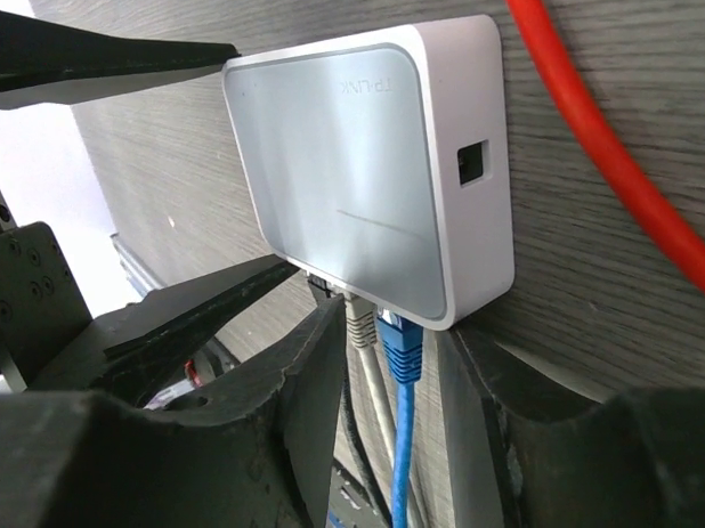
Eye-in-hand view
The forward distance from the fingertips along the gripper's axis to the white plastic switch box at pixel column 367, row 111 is 12 millimeters.
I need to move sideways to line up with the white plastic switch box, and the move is 3 millimeters to the left.
